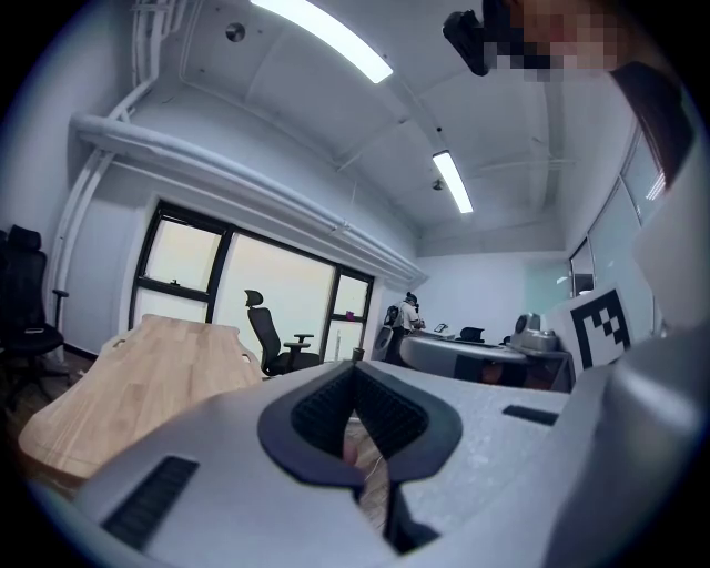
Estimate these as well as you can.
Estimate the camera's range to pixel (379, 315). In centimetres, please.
It's 314.9 centimetres away.
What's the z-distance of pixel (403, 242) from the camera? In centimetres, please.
It's 345.8 centimetres away.
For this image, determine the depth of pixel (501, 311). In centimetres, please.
That's 236.4 centimetres.
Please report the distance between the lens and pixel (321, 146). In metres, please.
I'd estimate 1.958 metres.
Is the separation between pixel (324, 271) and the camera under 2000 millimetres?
no
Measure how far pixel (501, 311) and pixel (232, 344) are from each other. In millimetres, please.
Roughly 3687 millimetres.
